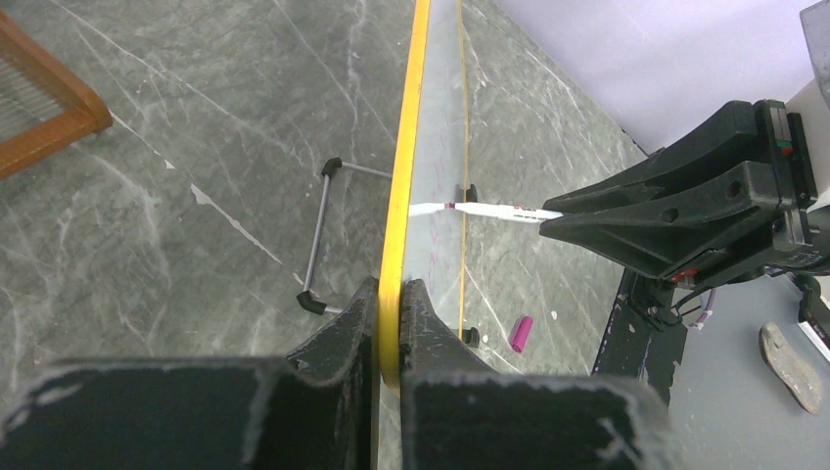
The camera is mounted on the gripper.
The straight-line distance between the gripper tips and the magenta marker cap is 337 mm.
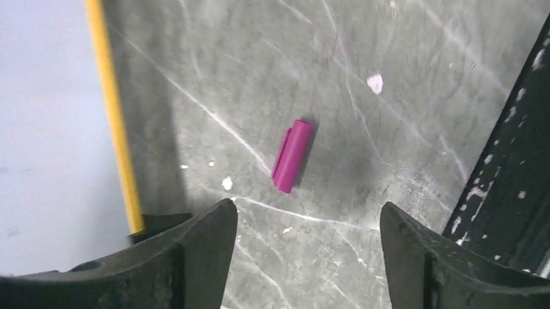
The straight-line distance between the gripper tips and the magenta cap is 54 mm.
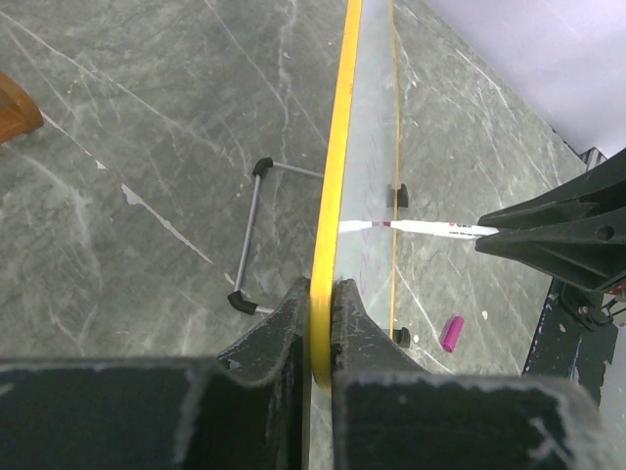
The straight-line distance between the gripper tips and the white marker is 157 mm.
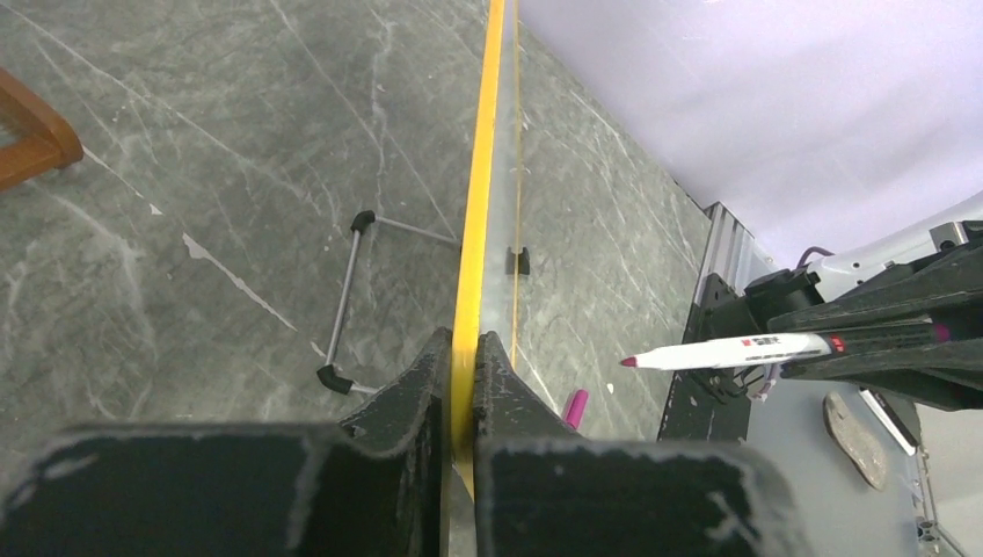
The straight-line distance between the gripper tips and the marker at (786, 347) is 113 mm.
